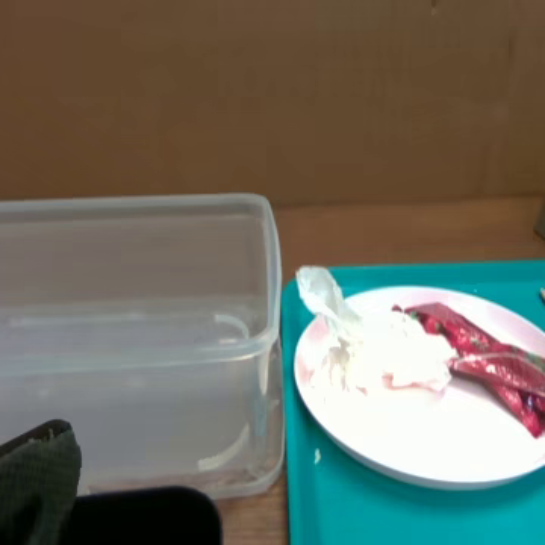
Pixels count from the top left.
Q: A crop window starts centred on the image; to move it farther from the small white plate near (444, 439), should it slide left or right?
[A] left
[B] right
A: [A]
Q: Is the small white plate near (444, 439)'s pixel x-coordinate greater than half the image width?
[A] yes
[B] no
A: [A]
